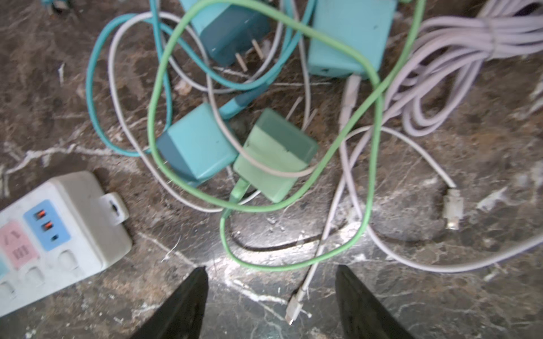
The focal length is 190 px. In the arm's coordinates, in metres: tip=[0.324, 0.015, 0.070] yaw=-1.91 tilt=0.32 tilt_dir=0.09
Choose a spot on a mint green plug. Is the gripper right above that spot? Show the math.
Mint green plug: pixel (276, 156)
Going straight down, the gripper lands at: (282, 221)
Gap right in the image ≈ -0.002 m
Gap up in the image ≈ 0.053 m
Image right, in the arm's axes = (cos(yaw), sin(yaw)) = (cos(-1.91), sin(-1.91)) = (-0.333, -0.943)
Image up, in the arm's axes = (-sin(yaw), cos(yaw)) = (0.943, -0.333)
Move = gap right × image right + gap up × image up = -0.002 × (-0.333, -0.943) + 0.053 × (0.943, -0.333) = (0.051, -0.016) m
Target = tip + move = (0.324, 0.015) + (0.051, -0.016) = (0.375, -0.001) m
Distance to move = √(0.051² + (-0.016)²) = 0.053 m
Lined up (within 0.02 m)? 0.053 ≥ 0.02, so no
